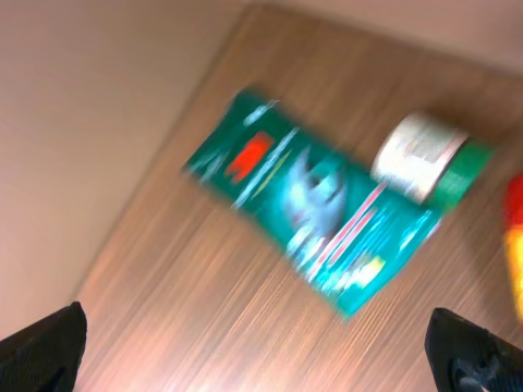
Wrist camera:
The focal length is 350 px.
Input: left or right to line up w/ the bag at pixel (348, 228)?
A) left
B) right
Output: B
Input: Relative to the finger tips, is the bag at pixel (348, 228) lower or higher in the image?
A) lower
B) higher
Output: B
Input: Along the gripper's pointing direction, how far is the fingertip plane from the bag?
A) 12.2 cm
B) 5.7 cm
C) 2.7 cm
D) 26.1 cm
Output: D
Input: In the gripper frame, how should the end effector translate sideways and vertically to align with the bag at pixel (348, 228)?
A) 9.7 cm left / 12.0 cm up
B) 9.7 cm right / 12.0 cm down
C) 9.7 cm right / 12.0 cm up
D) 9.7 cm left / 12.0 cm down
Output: B
